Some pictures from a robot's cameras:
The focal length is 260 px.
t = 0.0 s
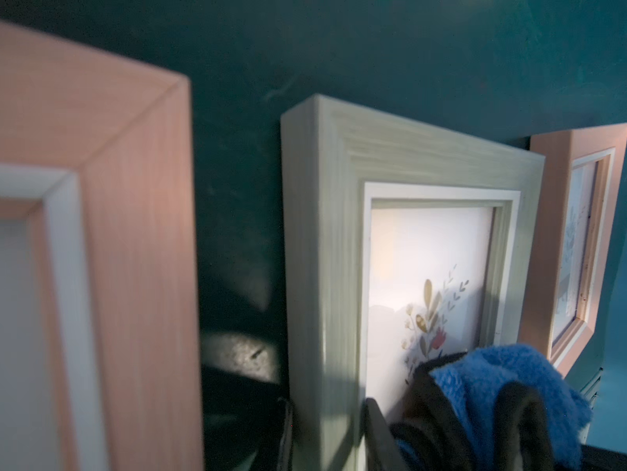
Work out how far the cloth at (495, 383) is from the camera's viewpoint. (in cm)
9.9 cm
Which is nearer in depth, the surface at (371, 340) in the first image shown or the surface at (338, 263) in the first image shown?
the surface at (338, 263) in the first image shown
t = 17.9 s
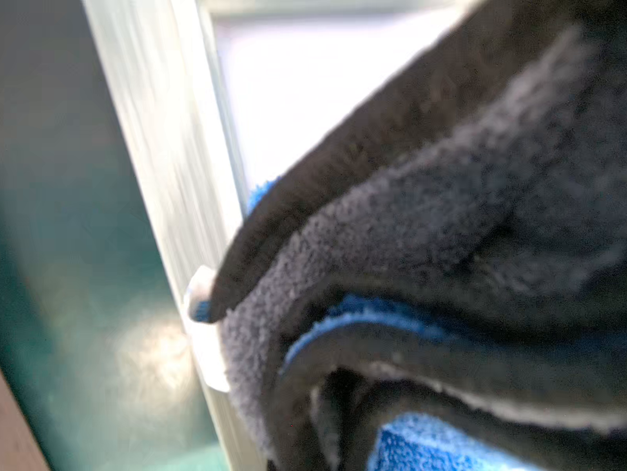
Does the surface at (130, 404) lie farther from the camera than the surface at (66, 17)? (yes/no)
yes
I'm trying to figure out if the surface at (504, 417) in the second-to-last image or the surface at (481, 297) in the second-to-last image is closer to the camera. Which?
the surface at (504, 417) in the second-to-last image
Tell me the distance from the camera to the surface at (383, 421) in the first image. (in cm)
7.6 cm
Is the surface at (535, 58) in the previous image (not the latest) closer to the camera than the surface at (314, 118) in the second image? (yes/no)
no
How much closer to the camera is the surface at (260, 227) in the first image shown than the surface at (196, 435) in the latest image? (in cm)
2.3 cm
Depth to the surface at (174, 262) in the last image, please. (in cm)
8.9 cm
